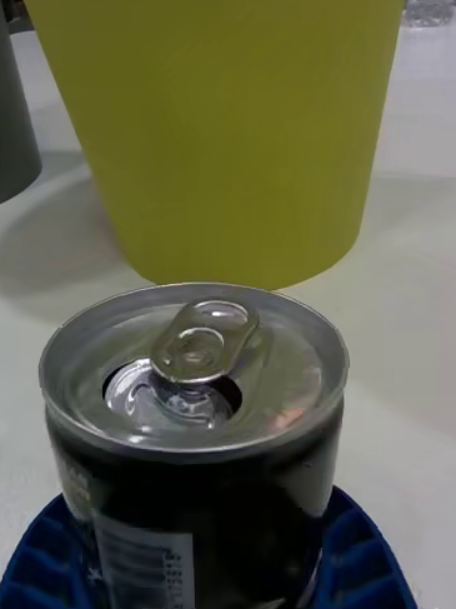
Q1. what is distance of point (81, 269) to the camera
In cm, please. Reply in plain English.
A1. Approximately 30.4 cm.

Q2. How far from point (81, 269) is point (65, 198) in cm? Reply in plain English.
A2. Just about 11.3 cm.

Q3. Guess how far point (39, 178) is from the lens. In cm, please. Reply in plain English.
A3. Somewhere near 42.9 cm.

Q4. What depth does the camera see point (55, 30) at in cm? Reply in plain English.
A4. 19.9 cm, roughly.

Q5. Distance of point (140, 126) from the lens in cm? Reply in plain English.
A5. 20.9 cm or so.

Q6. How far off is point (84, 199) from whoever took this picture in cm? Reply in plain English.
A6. Roughly 38.3 cm from the viewpoint.

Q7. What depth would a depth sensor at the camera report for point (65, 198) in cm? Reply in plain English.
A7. That's 38.9 cm.

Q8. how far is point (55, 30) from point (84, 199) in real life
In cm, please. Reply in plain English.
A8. About 19.1 cm, straight-line.

